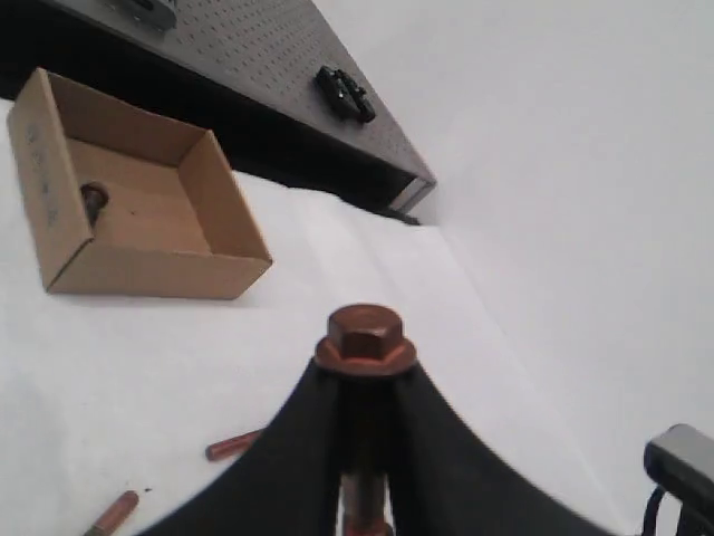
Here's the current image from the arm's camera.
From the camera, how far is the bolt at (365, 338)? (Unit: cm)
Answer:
10.4 centimeters
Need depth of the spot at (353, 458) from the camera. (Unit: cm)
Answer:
10.9 centimeters
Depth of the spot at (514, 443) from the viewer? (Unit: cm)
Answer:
63.2 centimeters
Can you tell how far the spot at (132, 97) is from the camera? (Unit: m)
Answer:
0.521 meters
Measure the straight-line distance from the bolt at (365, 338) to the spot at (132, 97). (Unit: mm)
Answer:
494 millimeters
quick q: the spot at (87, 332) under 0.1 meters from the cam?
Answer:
no
